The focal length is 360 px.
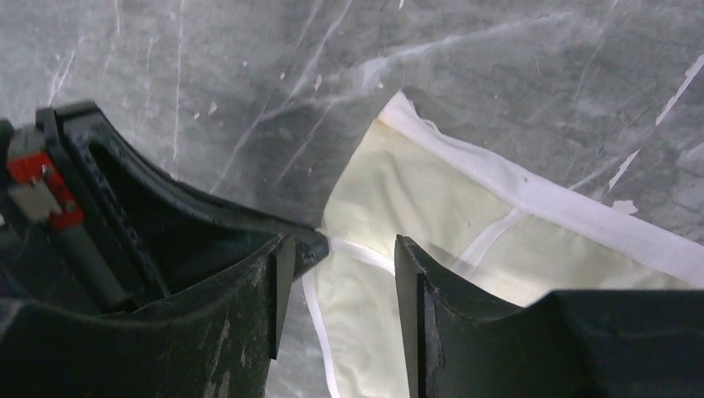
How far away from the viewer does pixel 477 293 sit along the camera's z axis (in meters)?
0.08

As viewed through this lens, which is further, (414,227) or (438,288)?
(414,227)

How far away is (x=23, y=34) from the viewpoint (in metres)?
0.24

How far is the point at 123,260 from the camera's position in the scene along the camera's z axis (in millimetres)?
108

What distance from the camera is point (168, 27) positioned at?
198mm

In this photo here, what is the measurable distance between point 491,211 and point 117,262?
5.73 inches

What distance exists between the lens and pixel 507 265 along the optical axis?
0.554ft

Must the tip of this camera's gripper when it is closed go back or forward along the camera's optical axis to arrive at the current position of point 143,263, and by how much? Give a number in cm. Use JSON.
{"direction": "back", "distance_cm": 3.4}

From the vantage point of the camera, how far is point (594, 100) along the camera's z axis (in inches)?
5.47

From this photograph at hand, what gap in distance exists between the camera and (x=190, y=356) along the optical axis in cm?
5.9

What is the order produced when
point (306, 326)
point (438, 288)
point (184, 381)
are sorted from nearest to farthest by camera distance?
point (184, 381)
point (438, 288)
point (306, 326)

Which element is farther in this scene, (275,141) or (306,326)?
(306,326)

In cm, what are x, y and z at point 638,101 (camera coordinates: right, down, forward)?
(10.5, -3.6, 13.4)

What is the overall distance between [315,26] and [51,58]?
0.20 m

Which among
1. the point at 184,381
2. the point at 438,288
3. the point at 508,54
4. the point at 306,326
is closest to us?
the point at 184,381

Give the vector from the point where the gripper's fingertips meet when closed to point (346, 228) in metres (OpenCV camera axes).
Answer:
(-0.001, -0.002, 0.045)

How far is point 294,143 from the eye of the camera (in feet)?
0.62

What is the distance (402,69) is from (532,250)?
101 mm

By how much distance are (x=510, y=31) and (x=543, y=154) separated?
0.169 feet

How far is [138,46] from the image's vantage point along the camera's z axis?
0.685 ft

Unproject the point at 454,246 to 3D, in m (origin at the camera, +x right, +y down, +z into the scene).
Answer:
(0.047, 0.024, 0.175)

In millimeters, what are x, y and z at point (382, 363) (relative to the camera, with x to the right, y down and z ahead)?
(14, 98, 211)

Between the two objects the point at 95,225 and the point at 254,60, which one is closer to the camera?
the point at 95,225

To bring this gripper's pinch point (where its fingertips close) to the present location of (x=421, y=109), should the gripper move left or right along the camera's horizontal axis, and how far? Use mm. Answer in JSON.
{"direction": "right", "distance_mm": 34}

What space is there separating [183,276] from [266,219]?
43mm

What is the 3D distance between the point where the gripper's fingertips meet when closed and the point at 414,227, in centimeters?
4.6

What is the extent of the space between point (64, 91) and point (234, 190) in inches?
5.72
